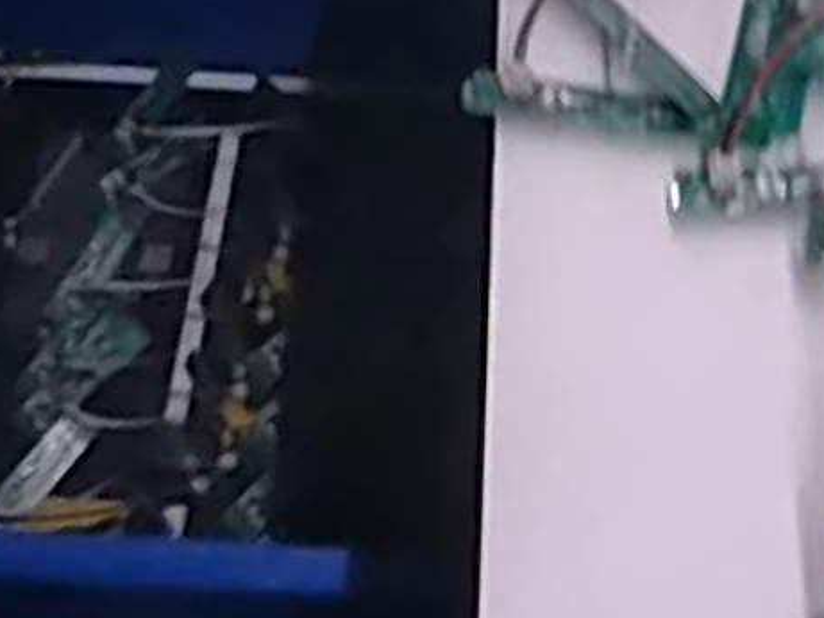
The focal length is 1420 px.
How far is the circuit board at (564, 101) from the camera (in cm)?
38.9
